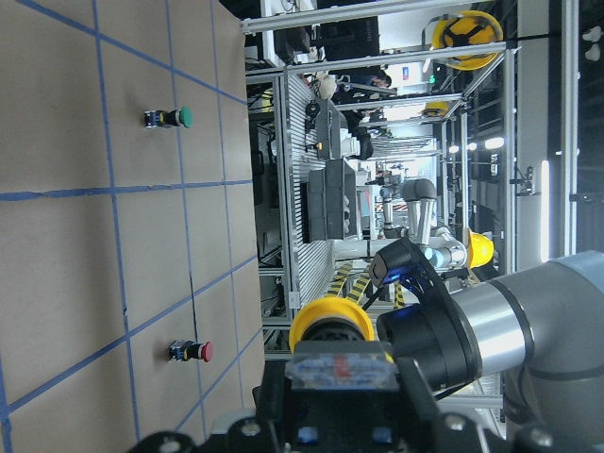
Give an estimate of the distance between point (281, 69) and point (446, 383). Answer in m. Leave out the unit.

1.543

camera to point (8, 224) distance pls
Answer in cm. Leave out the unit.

51.5

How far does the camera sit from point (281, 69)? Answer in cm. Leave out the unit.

168.3

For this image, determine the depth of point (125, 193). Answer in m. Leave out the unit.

0.765

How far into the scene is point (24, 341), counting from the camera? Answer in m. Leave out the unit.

0.531

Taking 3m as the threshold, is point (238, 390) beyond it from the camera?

No.

